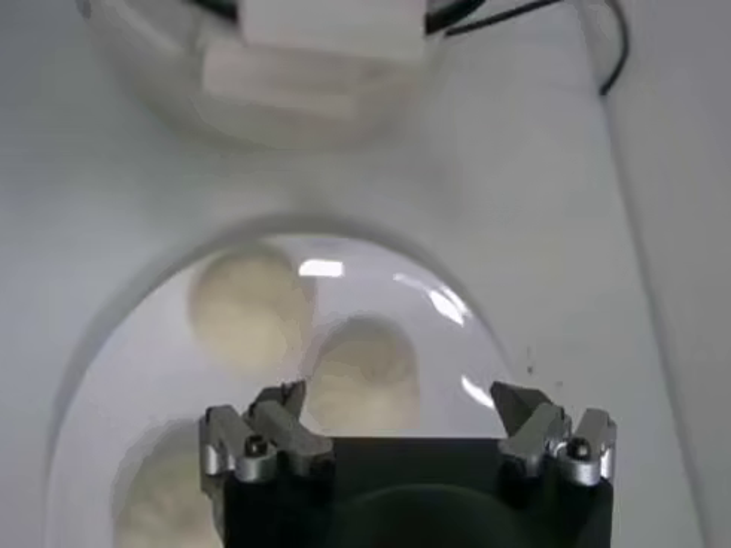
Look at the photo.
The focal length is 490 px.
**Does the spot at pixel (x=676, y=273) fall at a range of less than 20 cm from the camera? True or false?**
False.

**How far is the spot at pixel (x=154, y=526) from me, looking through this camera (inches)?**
11.3 in.

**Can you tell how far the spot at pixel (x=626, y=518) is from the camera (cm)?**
38.4 cm.

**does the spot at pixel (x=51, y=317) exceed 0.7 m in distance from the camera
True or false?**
False.

